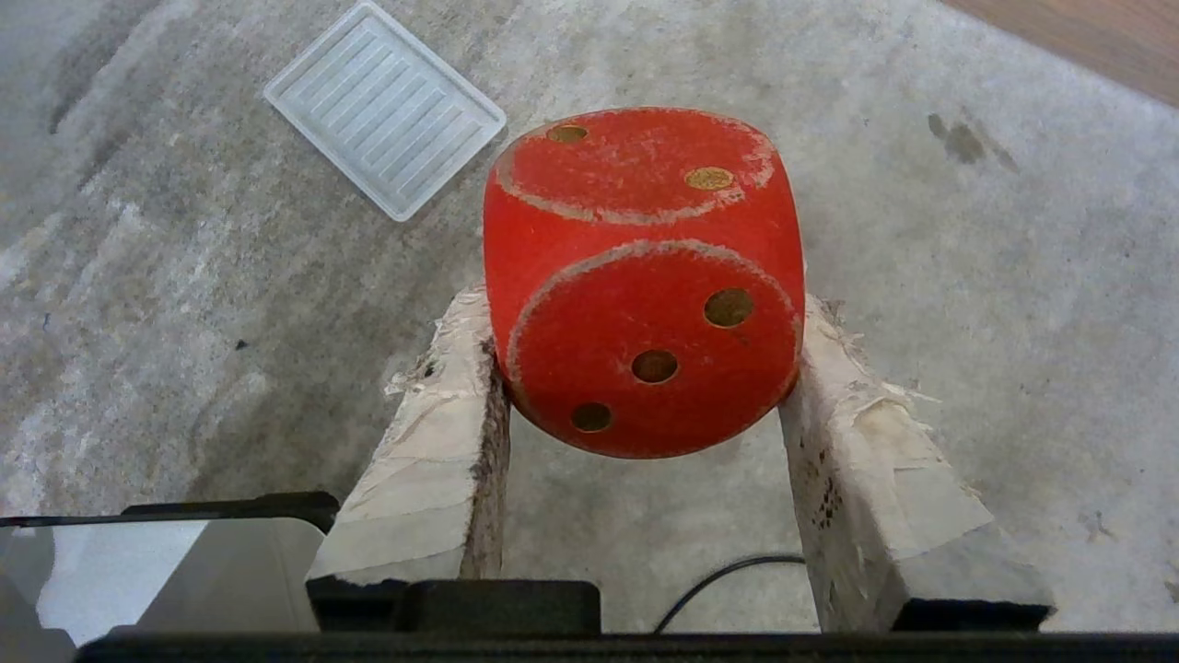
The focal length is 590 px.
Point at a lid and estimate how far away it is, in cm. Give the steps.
Position in the image: (386, 106)
Edges: (331, 162), (435, 53)
Size in pixels = sqrt((435 - 331)**2 + (162 - 53)**2) = 151 px
Actual size ~ 18.6 cm
Depth = focal length * actual size / size in pixels = 590 * 18.6 / 151 = 72.7 cm
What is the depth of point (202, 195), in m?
0.722
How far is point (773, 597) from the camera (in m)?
0.584
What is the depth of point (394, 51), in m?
0.741
